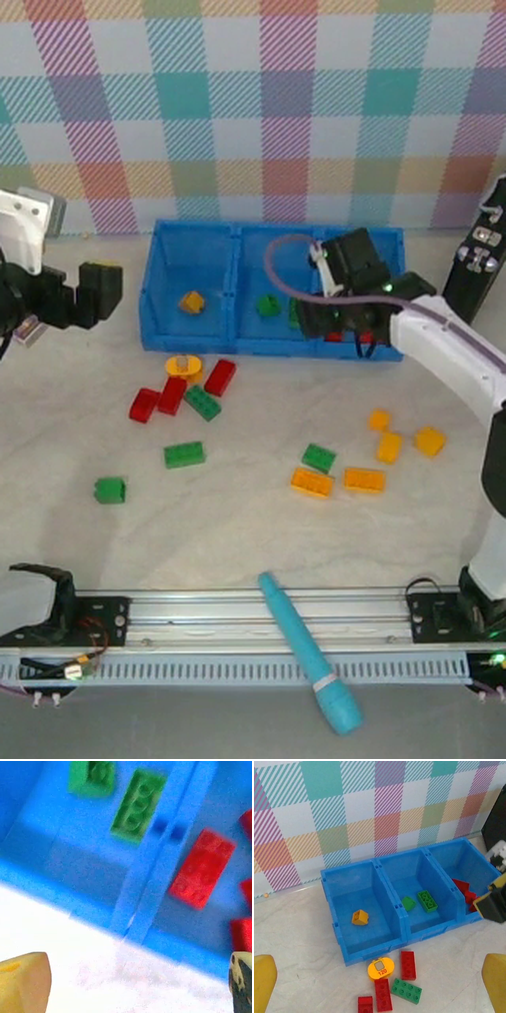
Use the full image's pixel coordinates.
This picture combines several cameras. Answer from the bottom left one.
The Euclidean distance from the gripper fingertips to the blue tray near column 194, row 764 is 11.9 centimeters.
